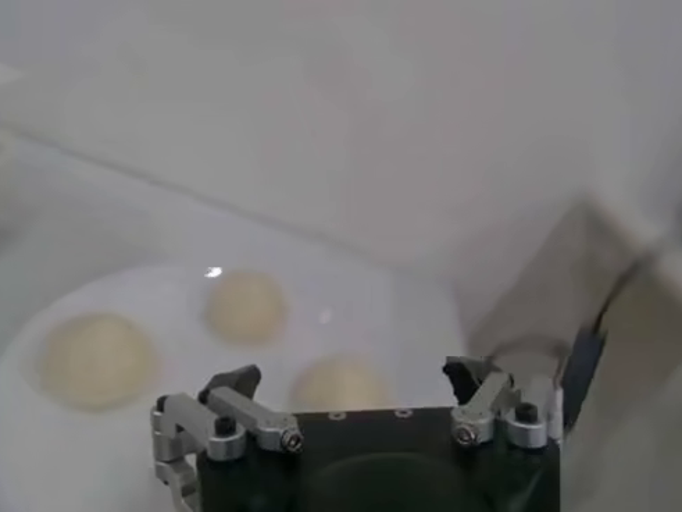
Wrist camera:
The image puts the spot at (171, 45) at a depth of 57 cm.
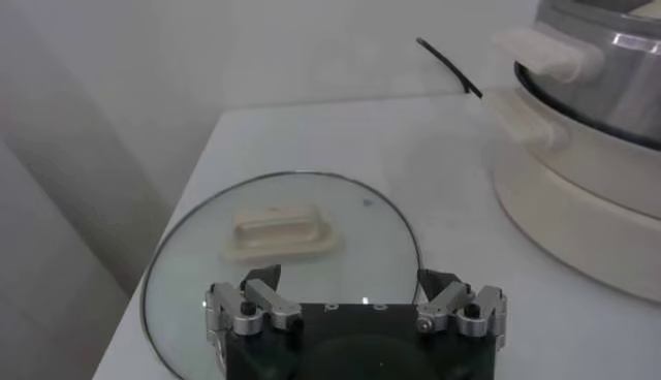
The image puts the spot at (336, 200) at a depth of 41 cm.
